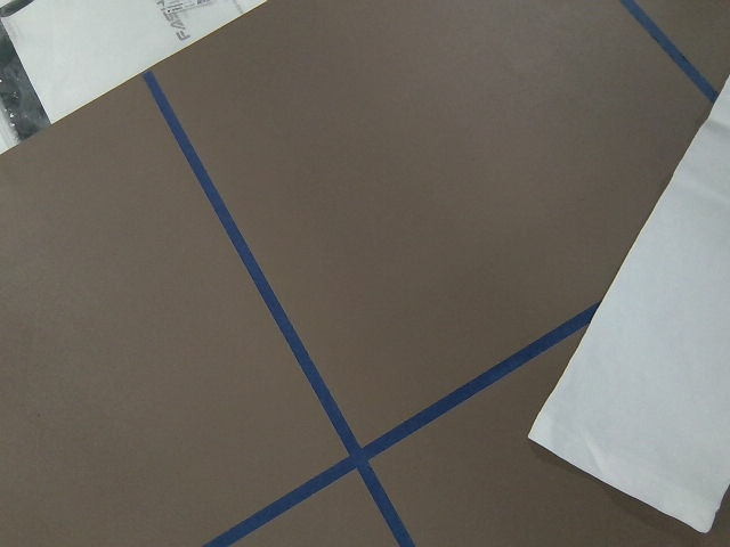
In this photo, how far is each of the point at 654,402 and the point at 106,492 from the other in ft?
1.354

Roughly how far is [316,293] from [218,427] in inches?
5.03

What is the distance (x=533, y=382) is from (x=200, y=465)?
258mm

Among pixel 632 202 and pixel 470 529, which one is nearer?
pixel 470 529

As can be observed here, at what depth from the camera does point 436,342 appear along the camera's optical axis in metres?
0.408

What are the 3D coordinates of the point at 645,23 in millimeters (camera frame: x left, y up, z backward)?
(-243, 220, -458)

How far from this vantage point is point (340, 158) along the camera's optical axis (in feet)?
1.486

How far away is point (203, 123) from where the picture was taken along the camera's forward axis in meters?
0.473

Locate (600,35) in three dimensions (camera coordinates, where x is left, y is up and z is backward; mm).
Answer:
(-204, 209, -459)

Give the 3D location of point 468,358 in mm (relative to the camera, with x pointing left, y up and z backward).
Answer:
(-78, -62, -403)

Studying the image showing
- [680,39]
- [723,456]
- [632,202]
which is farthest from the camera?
[680,39]

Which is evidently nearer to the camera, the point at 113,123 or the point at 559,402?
the point at 559,402

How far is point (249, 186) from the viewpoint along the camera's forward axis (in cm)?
45.4

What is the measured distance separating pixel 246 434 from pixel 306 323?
9.6 cm

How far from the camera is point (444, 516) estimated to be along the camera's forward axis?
37.8 cm

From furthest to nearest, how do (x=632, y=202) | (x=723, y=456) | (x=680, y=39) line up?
(x=680, y=39) → (x=632, y=202) → (x=723, y=456)

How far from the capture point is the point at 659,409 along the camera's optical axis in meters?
0.381

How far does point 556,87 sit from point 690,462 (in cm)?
31.0

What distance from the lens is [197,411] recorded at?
0.411m

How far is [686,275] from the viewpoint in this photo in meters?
0.403

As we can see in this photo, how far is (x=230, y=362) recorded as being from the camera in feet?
1.372

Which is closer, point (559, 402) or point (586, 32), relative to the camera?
point (559, 402)

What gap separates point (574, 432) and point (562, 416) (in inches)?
0.52
